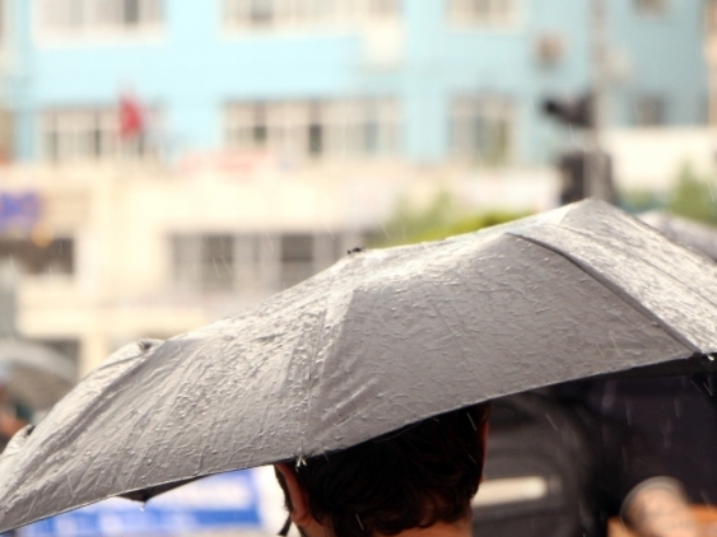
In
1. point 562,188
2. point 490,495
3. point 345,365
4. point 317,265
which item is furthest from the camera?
point 317,265

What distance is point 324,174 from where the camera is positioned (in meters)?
41.7

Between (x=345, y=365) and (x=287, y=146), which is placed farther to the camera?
(x=287, y=146)

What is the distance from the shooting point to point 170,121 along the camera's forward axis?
4477 cm

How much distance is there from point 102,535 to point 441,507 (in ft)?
34.4

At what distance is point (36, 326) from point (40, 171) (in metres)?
3.40

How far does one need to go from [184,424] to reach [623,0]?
4289 centimetres

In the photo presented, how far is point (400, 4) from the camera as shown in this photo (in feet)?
141

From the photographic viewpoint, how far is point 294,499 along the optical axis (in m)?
2.36

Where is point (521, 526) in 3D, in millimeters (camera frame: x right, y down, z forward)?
(357, 565, 4356)

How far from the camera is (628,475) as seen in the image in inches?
172

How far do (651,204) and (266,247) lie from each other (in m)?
8.32

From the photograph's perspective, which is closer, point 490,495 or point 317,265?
point 490,495

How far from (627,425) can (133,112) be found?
127ft

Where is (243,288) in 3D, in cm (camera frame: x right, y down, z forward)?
(-244, 42, 4224)

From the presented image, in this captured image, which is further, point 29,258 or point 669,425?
point 29,258

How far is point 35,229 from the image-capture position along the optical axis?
143 feet

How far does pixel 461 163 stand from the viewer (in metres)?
41.5

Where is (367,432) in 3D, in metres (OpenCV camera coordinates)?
(0.01, 0.18, 2.21)

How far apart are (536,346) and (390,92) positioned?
4059cm

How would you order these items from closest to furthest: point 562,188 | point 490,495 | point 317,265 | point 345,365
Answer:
1. point 345,365
2. point 490,495
3. point 562,188
4. point 317,265

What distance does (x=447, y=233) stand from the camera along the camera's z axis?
5.34 metres

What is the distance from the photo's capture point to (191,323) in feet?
139
